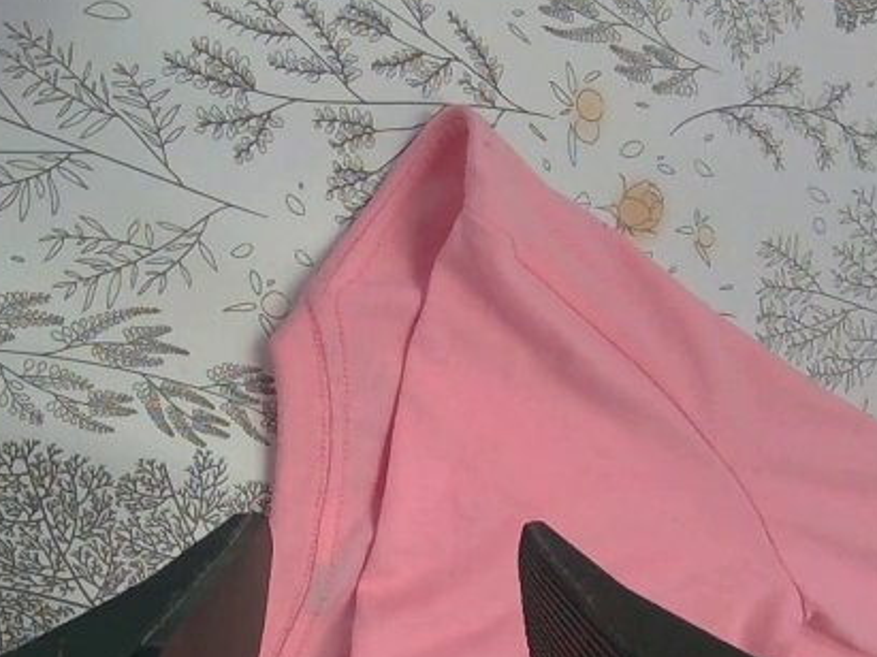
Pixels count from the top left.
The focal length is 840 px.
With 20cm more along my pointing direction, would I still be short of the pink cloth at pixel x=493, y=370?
no
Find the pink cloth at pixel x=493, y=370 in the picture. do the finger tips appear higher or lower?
lower
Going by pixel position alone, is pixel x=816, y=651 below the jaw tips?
yes
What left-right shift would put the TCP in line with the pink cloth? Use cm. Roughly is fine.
3cm right
